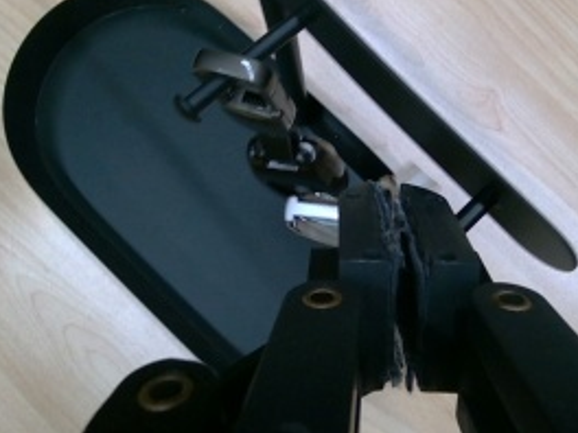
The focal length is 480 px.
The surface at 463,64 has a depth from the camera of 30.5cm.
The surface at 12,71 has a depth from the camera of 30.7cm.
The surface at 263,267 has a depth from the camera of 30.5cm.
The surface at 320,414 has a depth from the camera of 5.2cm.
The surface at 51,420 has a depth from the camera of 31.4cm.
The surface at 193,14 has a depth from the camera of 31.7cm.
